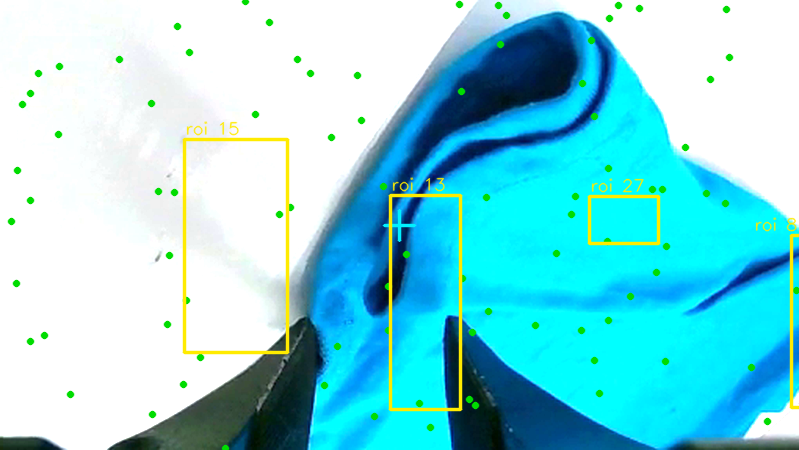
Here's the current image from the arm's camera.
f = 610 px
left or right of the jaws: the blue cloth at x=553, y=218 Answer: right
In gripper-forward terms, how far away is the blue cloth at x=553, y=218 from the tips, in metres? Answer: 0.037 metres
